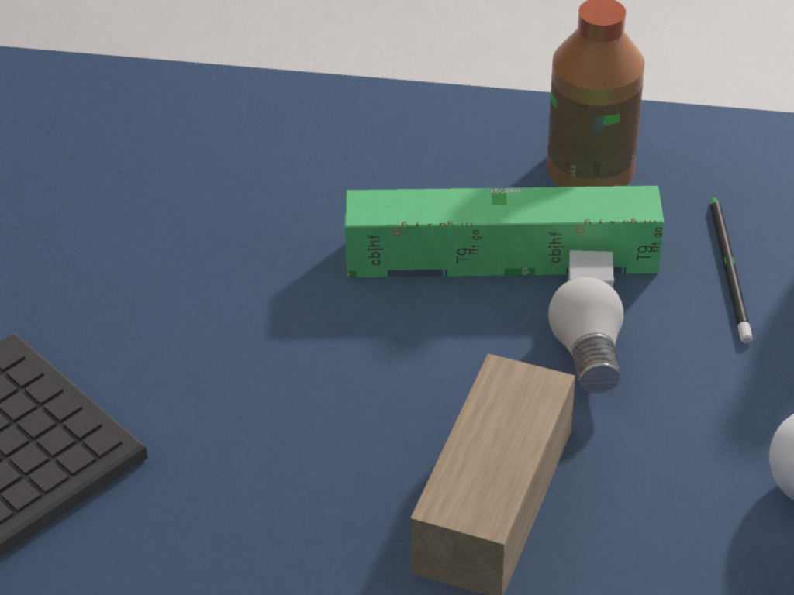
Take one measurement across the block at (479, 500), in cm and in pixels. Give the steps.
Real size: about 13.7 cm
Edge pixels: (446, 583), (535, 366)
Size in the image = sqrt((535 - 446)^2 + (583 - 366)^2) = 235 px
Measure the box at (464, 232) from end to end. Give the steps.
Real size: about 19.7 cm
Edge pixels: (345, 234), (662, 229)
Size in the image = sqrt((662 - 345)^2 + (234 - 229)^2) = 317 px
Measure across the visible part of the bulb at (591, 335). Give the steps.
Real size: about 3.8 cm
Edge pixels: (554, 335), (616, 335)
Size in the image = 616 - 554 = 62 px
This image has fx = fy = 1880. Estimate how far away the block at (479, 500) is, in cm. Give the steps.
Distance = focal length * real size / size in the image = 1880 * 13.7 / 235 = 109.6 cm
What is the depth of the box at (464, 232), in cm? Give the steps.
Distance = focal length * real size / size in the image = 1880 * 19.7 / 317 = 116.8 cm
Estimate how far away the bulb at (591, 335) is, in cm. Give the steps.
Distance = focal length * real size / size in the image = 1880 * 3.8 / 62 = 115.2 cm
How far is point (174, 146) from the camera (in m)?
1.30
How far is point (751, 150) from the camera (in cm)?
128.4
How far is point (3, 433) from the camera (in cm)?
108.5
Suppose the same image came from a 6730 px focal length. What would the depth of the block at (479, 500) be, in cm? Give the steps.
Distance = focal length * real size / size in the image = 6730 * 13.7 / 235 = 392.3 cm
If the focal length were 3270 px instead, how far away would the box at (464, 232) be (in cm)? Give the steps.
Distance = focal length * real size / size in the image = 3270 * 19.7 / 317 = 203.2 cm
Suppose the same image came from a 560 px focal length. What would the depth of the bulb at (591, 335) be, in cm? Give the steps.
Distance = focal length * real size / size in the image = 560 * 3.8 / 62 = 34.3 cm
